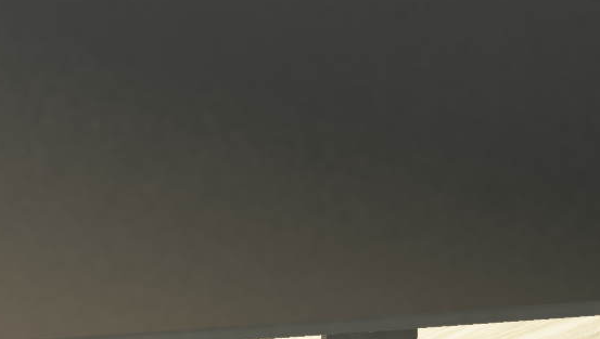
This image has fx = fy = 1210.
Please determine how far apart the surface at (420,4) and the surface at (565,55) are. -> Approximately 86 millimeters
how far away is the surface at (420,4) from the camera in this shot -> Approximately 615 millimeters
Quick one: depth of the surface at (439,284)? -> Approximately 697 millimeters
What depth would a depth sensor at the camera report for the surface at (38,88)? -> Approximately 614 millimeters
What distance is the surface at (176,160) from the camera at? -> Approximately 642 millimeters
